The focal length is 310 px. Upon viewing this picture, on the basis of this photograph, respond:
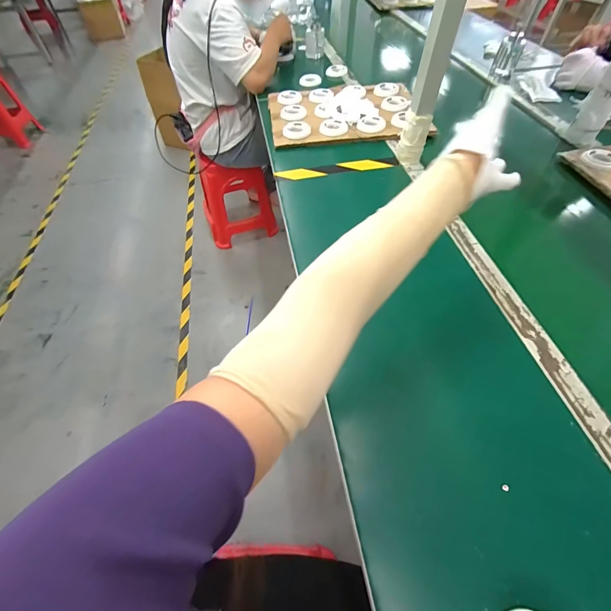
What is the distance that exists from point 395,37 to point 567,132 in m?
1.449

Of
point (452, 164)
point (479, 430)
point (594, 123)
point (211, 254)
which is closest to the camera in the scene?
point (452, 164)

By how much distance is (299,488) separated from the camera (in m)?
0.989

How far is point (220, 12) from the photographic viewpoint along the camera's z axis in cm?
99.3

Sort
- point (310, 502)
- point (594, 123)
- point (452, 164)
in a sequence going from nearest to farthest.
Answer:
point (452, 164)
point (594, 123)
point (310, 502)

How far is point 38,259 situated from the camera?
5.792 feet

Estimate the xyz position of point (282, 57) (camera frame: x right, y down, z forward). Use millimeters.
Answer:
(-94, -996, 1272)

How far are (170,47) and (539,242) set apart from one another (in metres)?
1.456

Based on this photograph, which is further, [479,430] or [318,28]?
[318,28]

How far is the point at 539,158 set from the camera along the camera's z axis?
994mm

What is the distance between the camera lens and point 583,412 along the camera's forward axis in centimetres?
41.1

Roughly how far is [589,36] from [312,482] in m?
1.706

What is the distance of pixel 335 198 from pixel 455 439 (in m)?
0.593

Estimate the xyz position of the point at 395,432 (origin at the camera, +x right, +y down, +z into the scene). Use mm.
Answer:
(138, 196, 486)

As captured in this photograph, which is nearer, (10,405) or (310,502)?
(310,502)

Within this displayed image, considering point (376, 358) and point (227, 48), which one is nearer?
point (376, 358)

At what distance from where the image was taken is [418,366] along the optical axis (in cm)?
50.3

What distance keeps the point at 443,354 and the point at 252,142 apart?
4.221ft

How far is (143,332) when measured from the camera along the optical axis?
1421 millimetres

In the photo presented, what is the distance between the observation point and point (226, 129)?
1.311 m

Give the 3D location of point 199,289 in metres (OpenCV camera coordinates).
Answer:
(-0.566, -0.082, 1.654)

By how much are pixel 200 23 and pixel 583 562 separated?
1503mm

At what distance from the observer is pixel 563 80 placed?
1045 millimetres
